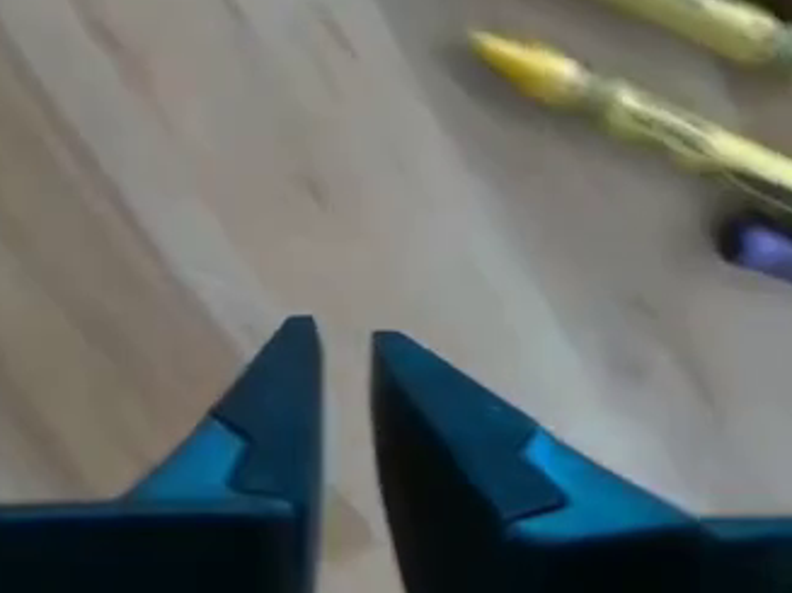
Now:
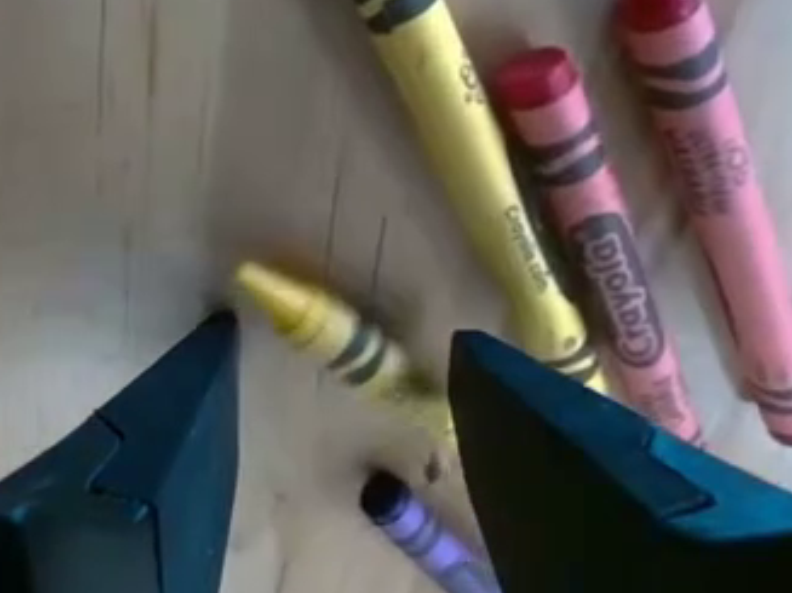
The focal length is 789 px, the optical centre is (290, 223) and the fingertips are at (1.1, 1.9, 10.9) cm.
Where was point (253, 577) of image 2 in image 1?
[669, 399]
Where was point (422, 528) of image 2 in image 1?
[785, 248]
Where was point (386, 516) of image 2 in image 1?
[745, 253]
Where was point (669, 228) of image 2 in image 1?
out of view
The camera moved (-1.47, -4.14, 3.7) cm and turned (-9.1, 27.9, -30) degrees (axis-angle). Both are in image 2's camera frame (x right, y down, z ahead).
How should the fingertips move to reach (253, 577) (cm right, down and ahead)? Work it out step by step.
Same point in image 1: (669, 399)
Lens distortion: small
Corrected for the turn = (669, 399) rotated by (9.1, -27.9, 30) degrees = (179, 320)
Disparity in y = 320 - 577 = -257 px
Pixels from centre = 320 - 223 = 97 px
Depth = (focal length * move down - pixels from centre * move ahead) / disparity = (789 * (-4.14) - 97 * 3.7) / (-257) = (-3266.46 - 358.9) / (-257) = -3625.36 / (-257) = 14.1 cm
Right of the camera = (x - centre x) * depth / focal length = (253 - 290) * 14.1 / 789 = -0.7 cm
Down from the camera = (y - centre y) * depth / focal length = (577 - 223) * 14.1 / 789 = 6.3 cm
From the fingertips = (right, down, depth) - fingertips = (-0.7, 6.3, 14.1) - (1.1, 1.9, 10.9) = (-1.8, 4.4, 3.2) cm
Between the fingers? no
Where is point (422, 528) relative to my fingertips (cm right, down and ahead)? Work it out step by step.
Same point in image 1: (785, 248)
Lens distortion: small
Corrected for the turn = (785, 248) rotated by (9.1, -27.9, 30) degrees = (325, 248)
Disparity in y = 248 - 528 = -280 px
Pixels from centre = 248 - 223 = 25 px
Depth = (focal length * move down - pixels from centre * move ahead) / disparity = (789 * (-4.14) - 25 * 3.7) / (-280) = (-3266.46 - 92.5) / (-280) = -3358.96 / (-280) = 12.0 cm
Right of the camera = (x - centre x) * depth / focal length = (422 - 290) * 12.0 / 789 = 2.0 cm
Down from the camera = (y - centre y) * depth / focal length = (528 - 223) * 12.0 / 789 = 4.6 cm
From the fingertips = (right, down, depth) - fingertips = (2.0, 4.6, 12.0) - (1.1, 1.9, 10.9) = (0.9, 2.7, 1.1) cm
Between the fingers? no
